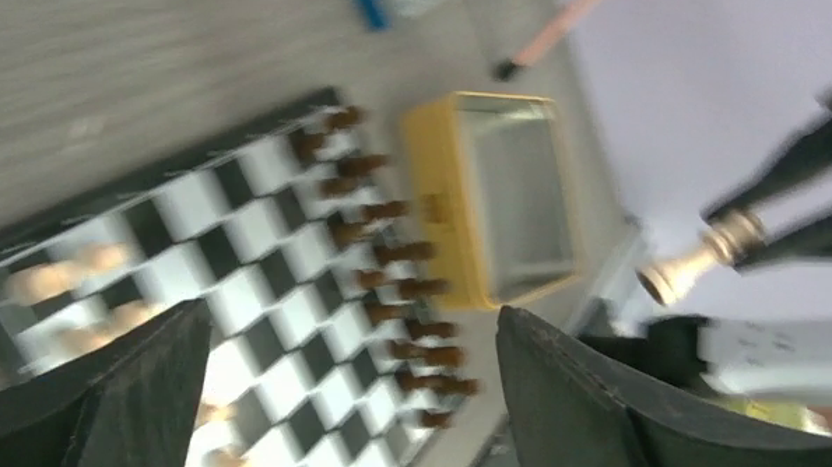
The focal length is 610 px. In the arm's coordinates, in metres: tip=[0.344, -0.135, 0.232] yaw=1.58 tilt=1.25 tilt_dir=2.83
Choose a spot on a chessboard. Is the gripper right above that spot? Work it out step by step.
Chessboard: at (248, 225)
Going straight down, the gripper lands at: (54, 349)
Error right in the image ≈ 0.099 m
Error up in the image ≈ 0.079 m
Image right, in the arm's axes = (cos(yaw), sin(yaw)) = (cos(1.58), sin(1.58)) = (-0.009, 1.000)
Image up, in the arm's axes = (-sin(yaw), cos(yaw)) = (-1.000, -0.009)
Move = error right × image right + error up × image up = 0.099 × (-0.009, 1.000) + 0.079 × (-1.000, -0.009) = (-0.080, 0.098) m
New position = tip + move = (0.344, -0.135) + (-0.080, 0.098) = (0.264, -0.037) m
Length of the move = √((-0.080)² + 0.098²) = 0.127 m
Lined up (within 0.02 m)? 0.127 ≥ 0.02, so no
